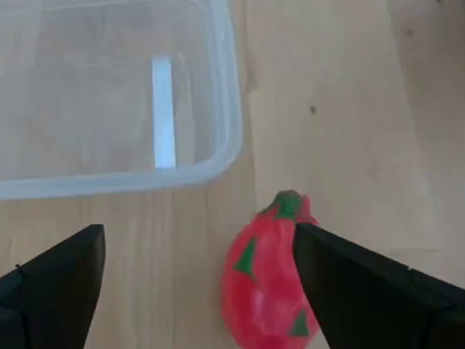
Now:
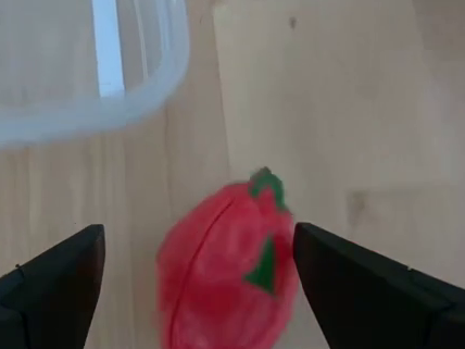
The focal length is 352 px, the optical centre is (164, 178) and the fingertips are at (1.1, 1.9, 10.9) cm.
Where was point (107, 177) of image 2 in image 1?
[157, 224]
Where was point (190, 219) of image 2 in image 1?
[226, 255]
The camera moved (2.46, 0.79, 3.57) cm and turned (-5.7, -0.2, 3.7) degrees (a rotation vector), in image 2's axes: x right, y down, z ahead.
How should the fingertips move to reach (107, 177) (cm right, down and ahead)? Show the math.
In image 1: (157, 224)
Lens distortion: small
Without the rotation = (157, 224) rotated by (5.7, 0.2, -3.7) degrees = (160, 189)
Disparity in x = 160 − 107 = 53 px
Pixels from centre = 160 − 164 = -4 px
Depth = (focal length × move right − pixels from centre × move ahead) ÷ disparity = (352 × 2.46 − (-4) × 3.57) ÷ 53 = (865.92 − (-14.28)) ÷ 53 = 880.2 ÷ 53 = 16.6 cm
Right of the camera = (x − centre x) × depth ÷ focal length = (107 − 164) × 16.6 ÷ 352 = -2.7 cm
Down from the camera = (y − centre y) × depth ÷ focal length = (177 − 178) × 16.6 ÷ 352 = 0.0 cm
From the fingertips = (right, down, depth) − fingertips = (-2.7, 0.0, 16.6) − (1.1, 1.9, 10.9) = (-3.8, -1.9, 5.7) cm
Between the fingers? no
